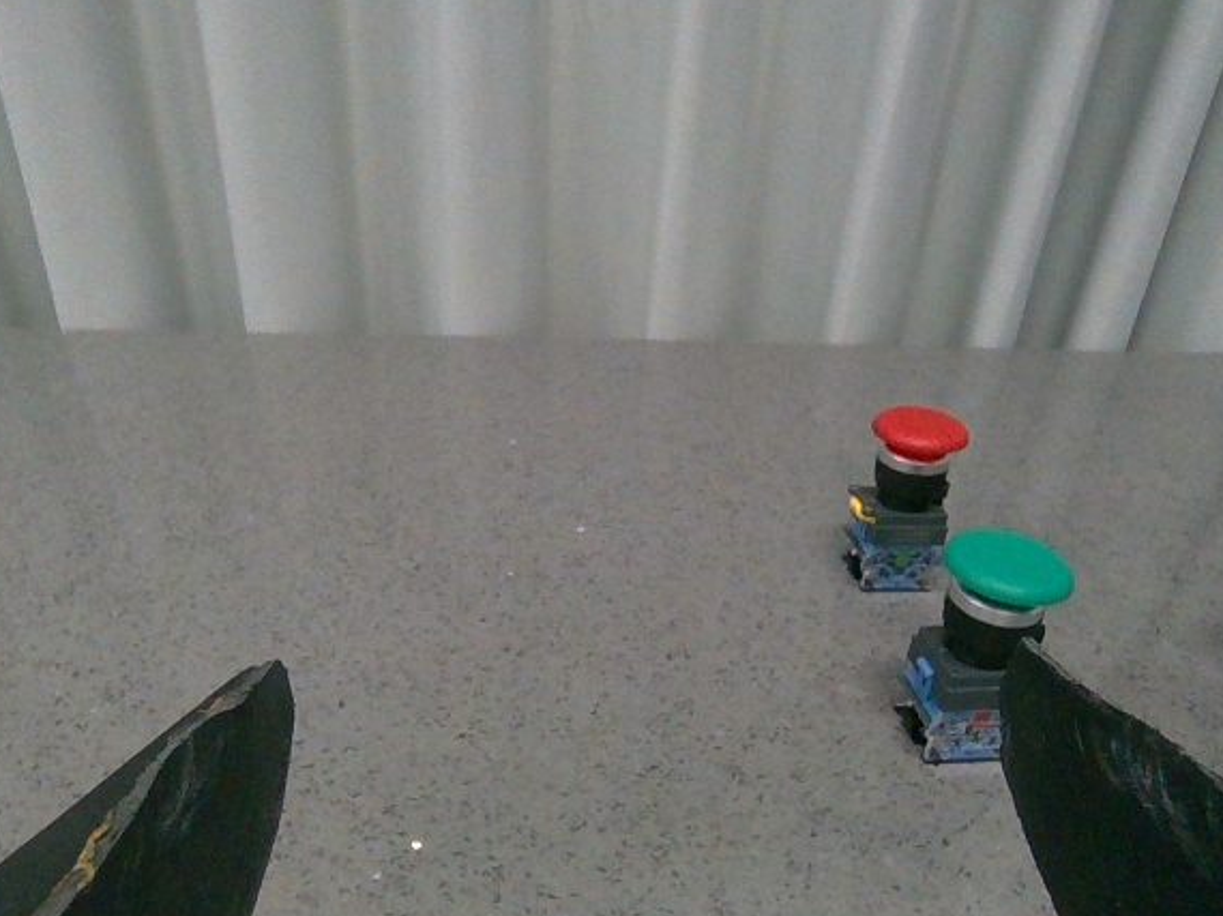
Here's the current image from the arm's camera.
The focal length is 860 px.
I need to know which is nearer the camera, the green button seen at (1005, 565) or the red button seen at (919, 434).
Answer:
The green button.
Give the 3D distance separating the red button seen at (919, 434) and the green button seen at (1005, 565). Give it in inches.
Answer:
Approx. 3.7 in.
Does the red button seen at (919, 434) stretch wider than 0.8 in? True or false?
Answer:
True.
